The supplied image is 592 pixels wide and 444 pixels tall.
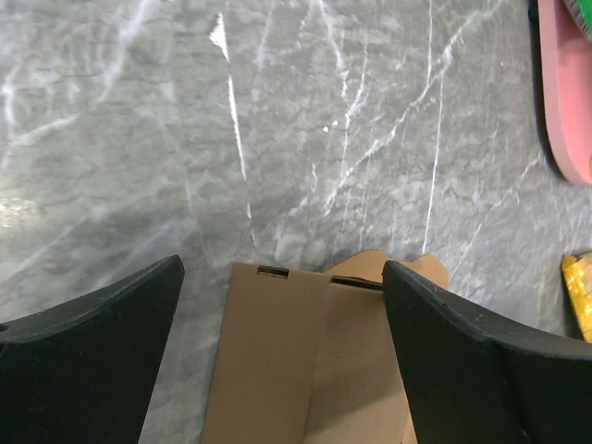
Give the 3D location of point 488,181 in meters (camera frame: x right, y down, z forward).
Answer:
(0.202, -0.044, 0.375)

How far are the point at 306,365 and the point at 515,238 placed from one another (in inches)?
13.84

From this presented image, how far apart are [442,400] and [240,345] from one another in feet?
0.400

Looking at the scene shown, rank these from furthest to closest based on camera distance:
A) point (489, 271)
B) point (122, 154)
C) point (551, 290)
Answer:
point (551, 290) > point (489, 271) > point (122, 154)

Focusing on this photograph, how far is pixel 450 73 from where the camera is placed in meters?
0.342

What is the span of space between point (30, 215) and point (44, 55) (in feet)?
0.245

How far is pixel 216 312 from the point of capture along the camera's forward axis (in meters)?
0.209

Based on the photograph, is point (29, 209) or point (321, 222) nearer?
point (29, 209)

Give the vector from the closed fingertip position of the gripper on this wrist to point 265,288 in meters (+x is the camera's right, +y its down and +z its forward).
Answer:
(-0.009, 0.015, 0.034)

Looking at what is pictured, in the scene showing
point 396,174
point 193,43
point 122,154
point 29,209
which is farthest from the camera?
point 396,174

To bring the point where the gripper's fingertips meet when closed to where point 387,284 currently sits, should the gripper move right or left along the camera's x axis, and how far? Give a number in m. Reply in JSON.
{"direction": "right", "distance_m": 0.042}

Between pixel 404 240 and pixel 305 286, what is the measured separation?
16.5 cm

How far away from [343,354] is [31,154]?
166 mm

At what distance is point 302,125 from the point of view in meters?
0.246

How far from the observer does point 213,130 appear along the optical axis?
21.0 centimetres

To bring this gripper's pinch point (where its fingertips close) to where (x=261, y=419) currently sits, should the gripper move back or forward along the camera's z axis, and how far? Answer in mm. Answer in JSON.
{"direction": "forward", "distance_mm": 18}

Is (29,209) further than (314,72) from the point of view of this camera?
No

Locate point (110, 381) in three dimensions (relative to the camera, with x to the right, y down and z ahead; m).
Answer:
(-0.049, 0.041, 0.095)

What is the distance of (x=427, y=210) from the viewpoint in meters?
0.318

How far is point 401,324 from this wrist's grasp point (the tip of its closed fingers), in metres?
0.053

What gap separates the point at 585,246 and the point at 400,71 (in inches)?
16.56

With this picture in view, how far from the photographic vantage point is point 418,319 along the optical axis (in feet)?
0.350

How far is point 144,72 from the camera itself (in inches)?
7.49

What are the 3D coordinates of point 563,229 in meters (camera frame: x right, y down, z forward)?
(0.357, 0.007, 0.475)

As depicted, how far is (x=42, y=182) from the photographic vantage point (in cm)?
16.4

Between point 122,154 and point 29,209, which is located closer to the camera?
point 29,209

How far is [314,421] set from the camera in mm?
150
